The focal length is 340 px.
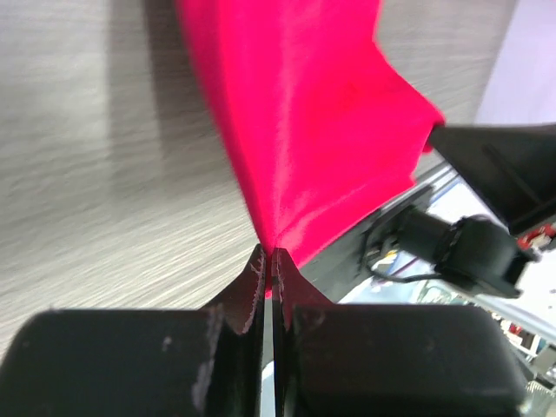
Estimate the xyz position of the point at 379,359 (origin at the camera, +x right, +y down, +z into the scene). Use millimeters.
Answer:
(9, 14, 31)

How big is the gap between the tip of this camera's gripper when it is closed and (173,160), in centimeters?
7.1

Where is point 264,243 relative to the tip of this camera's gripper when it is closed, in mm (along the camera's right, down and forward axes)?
(-3, -5, -9)

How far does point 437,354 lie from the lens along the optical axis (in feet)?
0.103

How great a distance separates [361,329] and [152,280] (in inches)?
7.16

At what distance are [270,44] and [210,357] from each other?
0.558 feet

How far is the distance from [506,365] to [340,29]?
225 millimetres

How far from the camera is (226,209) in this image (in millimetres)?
217

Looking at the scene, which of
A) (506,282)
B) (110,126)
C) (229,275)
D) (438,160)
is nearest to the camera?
(110,126)

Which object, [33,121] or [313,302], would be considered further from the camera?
[33,121]

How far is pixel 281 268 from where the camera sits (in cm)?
11.0

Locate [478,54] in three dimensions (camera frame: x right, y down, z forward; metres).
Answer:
(0.284, -0.222, 0.481)

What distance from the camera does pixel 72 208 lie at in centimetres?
14.5

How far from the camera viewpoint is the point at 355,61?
0.234 m

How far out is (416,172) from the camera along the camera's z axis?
47.0 centimetres

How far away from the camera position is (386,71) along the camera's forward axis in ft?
0.801

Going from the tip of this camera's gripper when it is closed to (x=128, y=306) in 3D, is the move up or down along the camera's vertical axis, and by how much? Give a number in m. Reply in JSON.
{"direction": "down", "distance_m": 0.035}

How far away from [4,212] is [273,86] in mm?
131

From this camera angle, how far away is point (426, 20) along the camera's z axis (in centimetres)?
32.1

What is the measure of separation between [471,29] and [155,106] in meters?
0.433

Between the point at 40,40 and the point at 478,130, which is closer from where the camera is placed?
the point at 40,40

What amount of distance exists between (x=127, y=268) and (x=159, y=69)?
0.331 feet

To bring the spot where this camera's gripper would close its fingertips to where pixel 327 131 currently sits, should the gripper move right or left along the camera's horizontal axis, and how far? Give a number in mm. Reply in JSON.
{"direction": "right", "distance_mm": 35}

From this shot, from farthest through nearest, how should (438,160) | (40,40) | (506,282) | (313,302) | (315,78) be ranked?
(438,160), (506,282), (315,78), (40,40), (313,302)

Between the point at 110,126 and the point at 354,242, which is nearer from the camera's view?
the point at 110,126

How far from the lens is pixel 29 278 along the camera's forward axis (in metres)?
0.142

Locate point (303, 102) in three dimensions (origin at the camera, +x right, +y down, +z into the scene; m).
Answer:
(0.015, -0.065, 0.205)
